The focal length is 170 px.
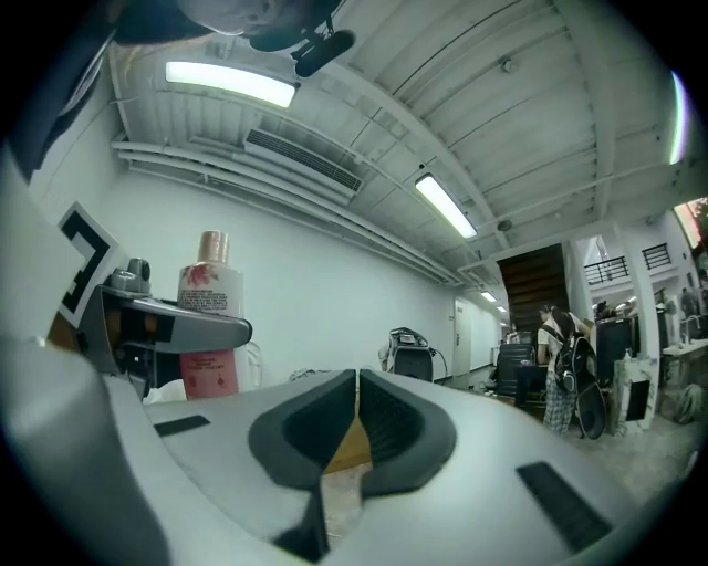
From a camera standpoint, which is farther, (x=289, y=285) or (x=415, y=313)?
(x=415, y=313)

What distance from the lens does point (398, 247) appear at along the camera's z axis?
2580 mm

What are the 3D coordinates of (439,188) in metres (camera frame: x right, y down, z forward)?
(0.792, -0.927, 1.403)

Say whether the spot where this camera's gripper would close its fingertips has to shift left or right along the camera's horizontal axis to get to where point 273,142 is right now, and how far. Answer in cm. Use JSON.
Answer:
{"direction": "left", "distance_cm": 82.0}

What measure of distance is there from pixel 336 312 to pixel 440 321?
8.368ft

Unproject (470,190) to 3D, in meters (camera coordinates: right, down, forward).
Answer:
(1.253, -1.038, 1.514)

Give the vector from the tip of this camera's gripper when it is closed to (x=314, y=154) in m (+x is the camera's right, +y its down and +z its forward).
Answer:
(-0.434, -1.372, 1.317)

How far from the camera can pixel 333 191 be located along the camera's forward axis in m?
1.784

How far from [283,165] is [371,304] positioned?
84.78 inches

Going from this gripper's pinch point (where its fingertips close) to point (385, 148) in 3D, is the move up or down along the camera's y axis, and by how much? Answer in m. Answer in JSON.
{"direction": "up", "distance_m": 1.445}

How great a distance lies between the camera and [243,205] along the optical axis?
175.0cm

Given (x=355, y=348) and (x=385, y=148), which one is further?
(x=355, y=348)

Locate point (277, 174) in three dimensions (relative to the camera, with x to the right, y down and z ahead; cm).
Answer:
(-87.3, -118.5, 151.2)

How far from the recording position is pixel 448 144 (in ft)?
4.090

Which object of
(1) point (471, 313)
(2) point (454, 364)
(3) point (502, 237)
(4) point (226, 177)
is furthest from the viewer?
(1) point (471, 313)

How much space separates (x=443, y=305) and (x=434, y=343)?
916 millimetres

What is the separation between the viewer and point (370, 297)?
8.387 feet

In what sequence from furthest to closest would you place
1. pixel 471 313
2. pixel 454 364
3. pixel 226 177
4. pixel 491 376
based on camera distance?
pixel 471 313, pixel 454 364, pixel 491 376, pixel 226 177

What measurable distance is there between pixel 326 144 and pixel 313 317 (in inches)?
78.56

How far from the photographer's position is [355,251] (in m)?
2.550

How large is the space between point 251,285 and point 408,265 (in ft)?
8.368

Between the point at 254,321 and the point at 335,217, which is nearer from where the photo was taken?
the point at 254,321

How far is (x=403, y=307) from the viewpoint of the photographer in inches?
114.85

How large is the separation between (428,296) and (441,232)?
139.4 centimetres

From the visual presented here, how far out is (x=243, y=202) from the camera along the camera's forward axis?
1.750 m

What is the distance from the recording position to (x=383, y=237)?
233.5 cm

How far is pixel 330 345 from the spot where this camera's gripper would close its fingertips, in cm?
215.9
